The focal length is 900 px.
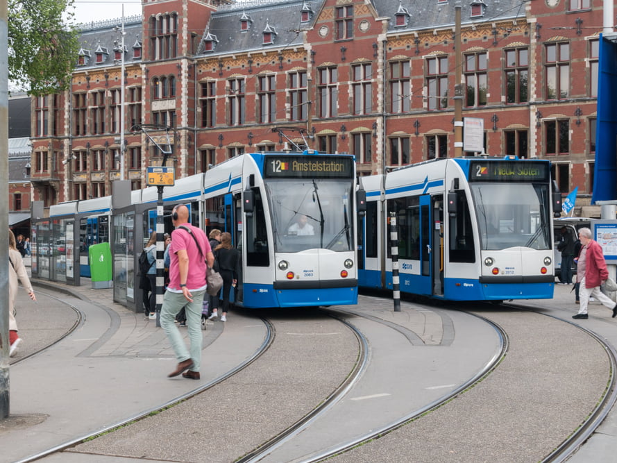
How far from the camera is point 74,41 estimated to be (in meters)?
30.4

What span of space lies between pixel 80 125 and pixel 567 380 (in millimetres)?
51581

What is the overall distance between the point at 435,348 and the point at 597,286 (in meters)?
4.79

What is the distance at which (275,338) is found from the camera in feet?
38.6

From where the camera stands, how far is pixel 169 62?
51028mm

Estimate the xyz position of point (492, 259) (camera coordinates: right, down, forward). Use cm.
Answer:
(306, 47, 1504)

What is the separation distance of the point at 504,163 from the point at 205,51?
3812 centimetres

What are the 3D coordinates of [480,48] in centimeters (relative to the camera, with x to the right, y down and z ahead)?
(796, -844, 4182)

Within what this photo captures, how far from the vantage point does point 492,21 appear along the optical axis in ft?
136

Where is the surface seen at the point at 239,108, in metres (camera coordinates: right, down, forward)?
(-3.80, -6.73, 49.53)

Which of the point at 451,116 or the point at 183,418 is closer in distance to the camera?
the point at 183,418

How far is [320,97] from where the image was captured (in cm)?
4631

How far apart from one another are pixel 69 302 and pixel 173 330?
429 inches

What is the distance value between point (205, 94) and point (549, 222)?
124ft

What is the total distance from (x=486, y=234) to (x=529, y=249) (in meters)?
0.77

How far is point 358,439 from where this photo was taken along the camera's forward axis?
590 cm

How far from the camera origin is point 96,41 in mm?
57495

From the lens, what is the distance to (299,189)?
1431 cm

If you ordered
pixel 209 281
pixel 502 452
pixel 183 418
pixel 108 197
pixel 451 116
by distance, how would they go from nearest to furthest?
pixel 502 452 < pixel 183 418 < pixel 209 281 < pixel 108 197 < pixel 451 116

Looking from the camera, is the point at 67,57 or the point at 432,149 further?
the point at 432,149

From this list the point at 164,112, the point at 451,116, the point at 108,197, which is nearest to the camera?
the point at 108,197

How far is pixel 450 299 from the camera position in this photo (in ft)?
51.5

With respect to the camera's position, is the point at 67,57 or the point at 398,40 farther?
the point at 398,40
